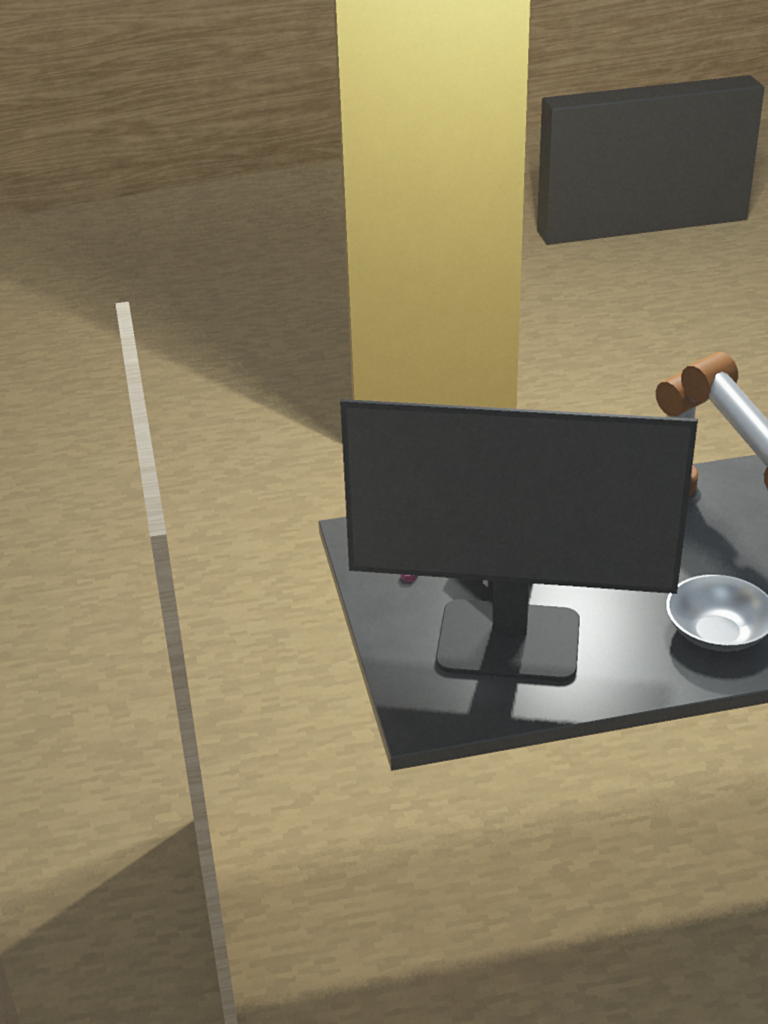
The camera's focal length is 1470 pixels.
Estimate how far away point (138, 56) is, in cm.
516.7
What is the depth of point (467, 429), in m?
2.096
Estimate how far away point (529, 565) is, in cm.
222.8
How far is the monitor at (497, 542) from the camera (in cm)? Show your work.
Actual span ≈ 50.3 cm
Edge pixels: (347, 534), (681, 552)
Apparent span = √((681 − 347)² + (552 − 534)²) = 334 px
Depth = focal length × actual span ÷ apparent span = 1470 × 50.3 ÷ 334 = 221.4 cm
